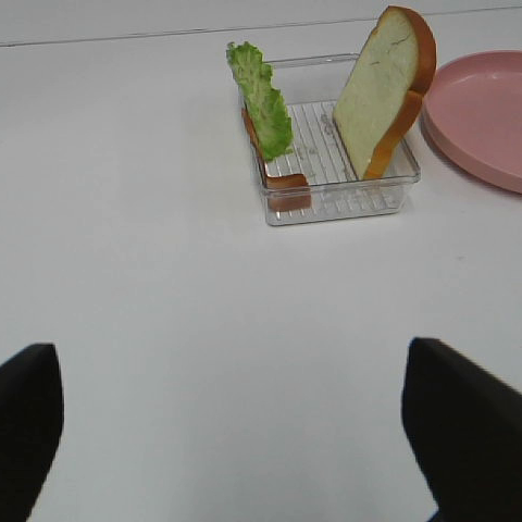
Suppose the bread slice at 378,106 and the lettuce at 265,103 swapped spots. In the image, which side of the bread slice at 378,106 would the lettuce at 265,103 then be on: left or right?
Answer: right
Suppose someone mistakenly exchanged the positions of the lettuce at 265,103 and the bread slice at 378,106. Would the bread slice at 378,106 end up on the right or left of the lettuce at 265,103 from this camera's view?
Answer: left
